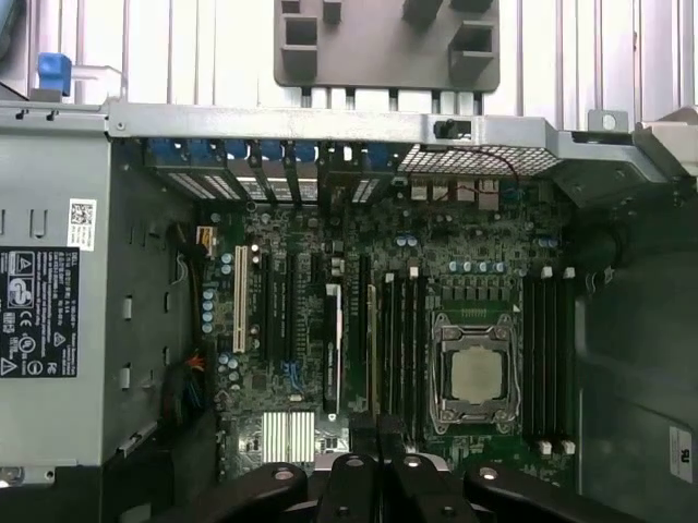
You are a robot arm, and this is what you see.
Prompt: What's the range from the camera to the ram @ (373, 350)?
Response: around 364 millimetres

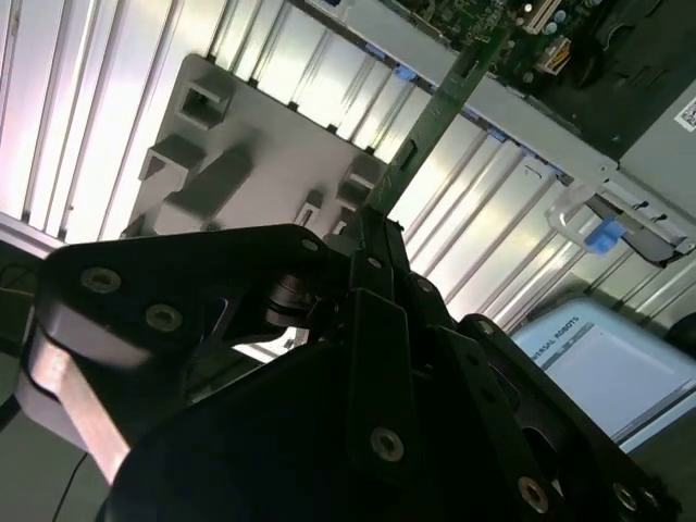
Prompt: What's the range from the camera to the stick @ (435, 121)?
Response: around 172 millimetres

